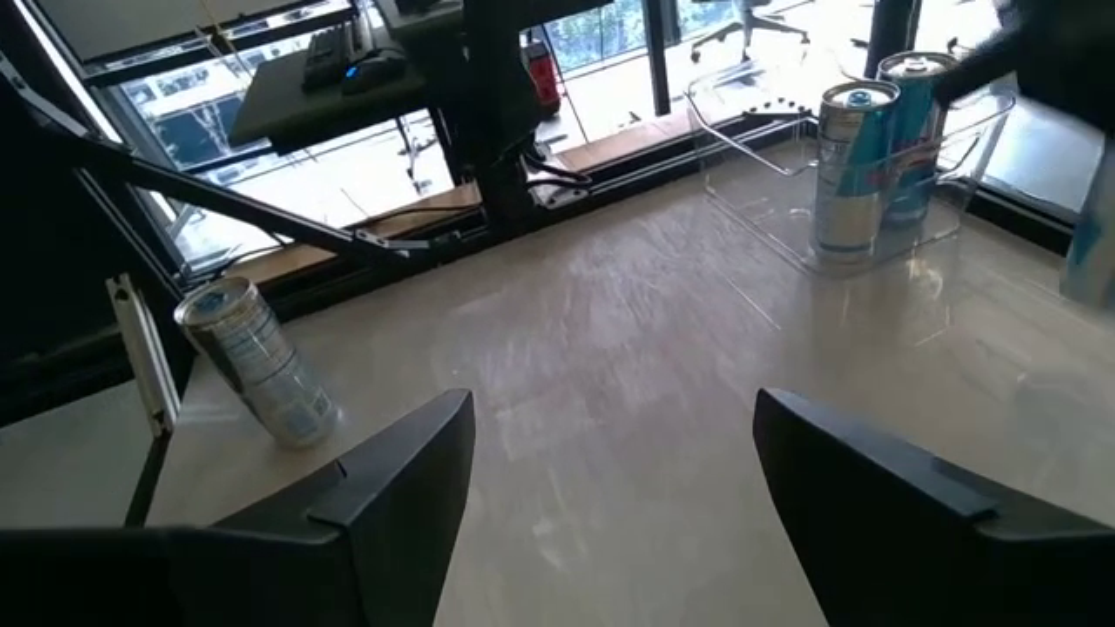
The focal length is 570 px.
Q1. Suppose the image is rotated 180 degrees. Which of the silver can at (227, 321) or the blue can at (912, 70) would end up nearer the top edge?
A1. the silver can

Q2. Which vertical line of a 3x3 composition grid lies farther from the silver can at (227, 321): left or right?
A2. right

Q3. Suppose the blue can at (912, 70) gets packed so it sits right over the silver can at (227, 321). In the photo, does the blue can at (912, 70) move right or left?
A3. left

